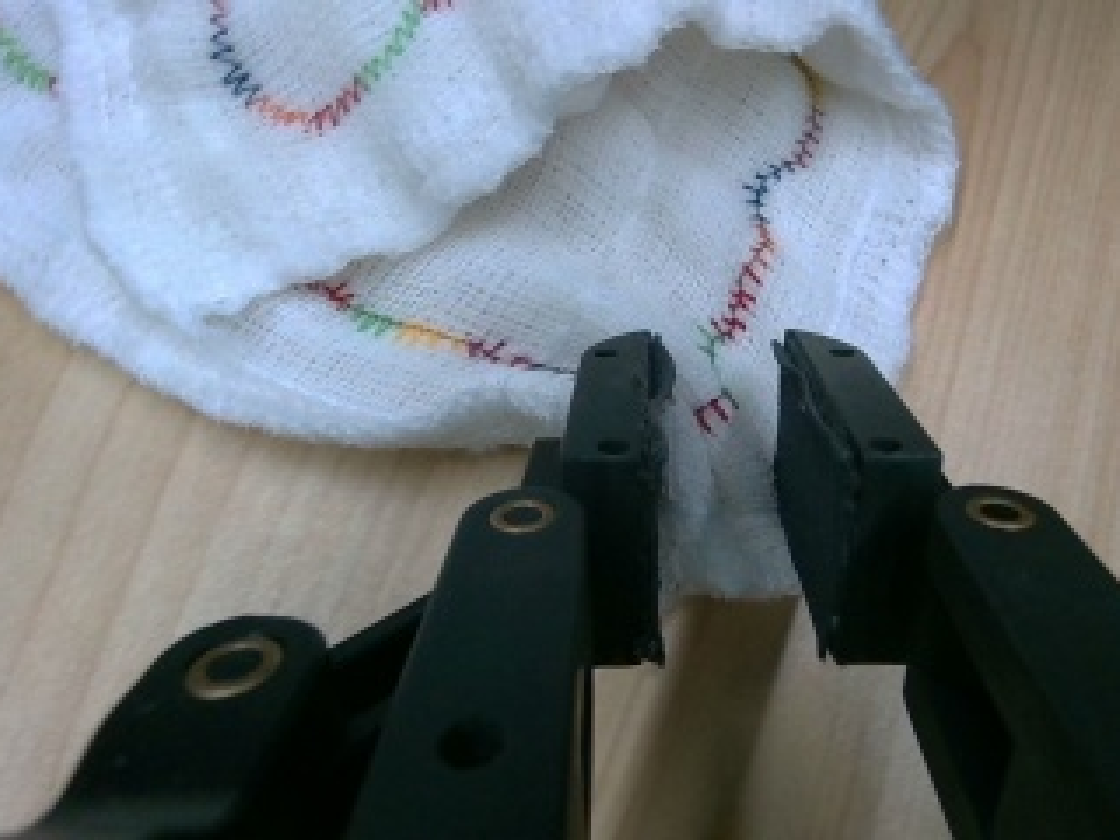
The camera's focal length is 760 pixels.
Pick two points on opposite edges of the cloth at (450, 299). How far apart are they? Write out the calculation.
Actual span: about 13.6 cm
Edges: (22, 299), (911, 299)
Span in pixels = 911 - 22 = 889 px
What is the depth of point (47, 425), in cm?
11.1
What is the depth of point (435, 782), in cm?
4.7
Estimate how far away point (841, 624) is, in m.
0.08
